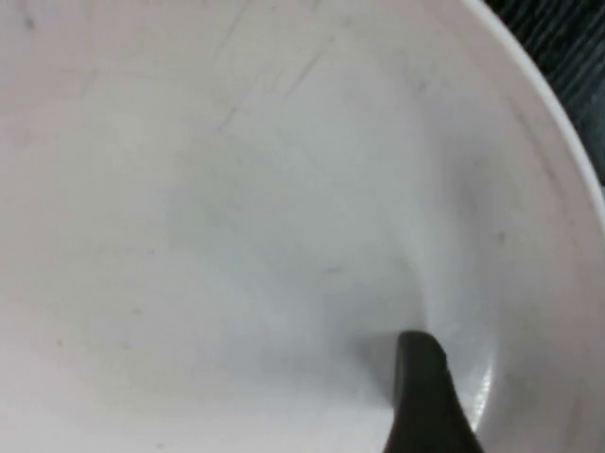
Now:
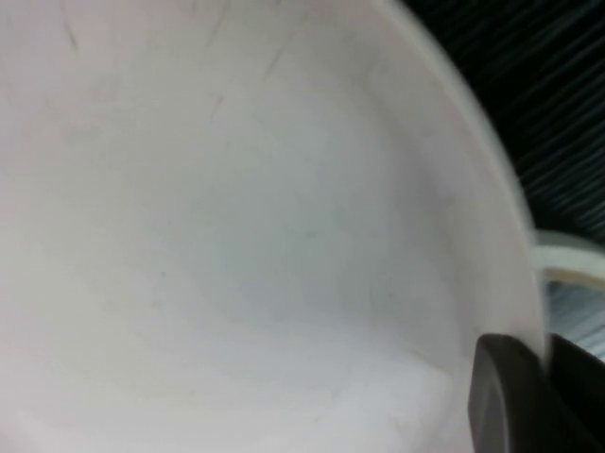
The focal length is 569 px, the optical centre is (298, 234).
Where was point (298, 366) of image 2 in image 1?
out of view
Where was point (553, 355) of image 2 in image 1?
on the gripper
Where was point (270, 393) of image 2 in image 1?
out of view
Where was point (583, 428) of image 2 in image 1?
on the gripper
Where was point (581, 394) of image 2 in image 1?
on the gripper
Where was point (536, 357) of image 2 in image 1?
on the gripper
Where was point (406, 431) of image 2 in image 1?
out of view
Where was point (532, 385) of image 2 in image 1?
on the gripper
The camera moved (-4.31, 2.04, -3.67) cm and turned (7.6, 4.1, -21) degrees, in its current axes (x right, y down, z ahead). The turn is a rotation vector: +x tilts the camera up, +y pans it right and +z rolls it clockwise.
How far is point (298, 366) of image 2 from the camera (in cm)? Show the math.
In image 1: out of view, so can't triangulate
Depth by eye ≈ 14.8 cm
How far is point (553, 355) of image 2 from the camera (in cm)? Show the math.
In image 1: it moves with the camera, so can't triangulate
Depth by eye ≈ 10.1 cm
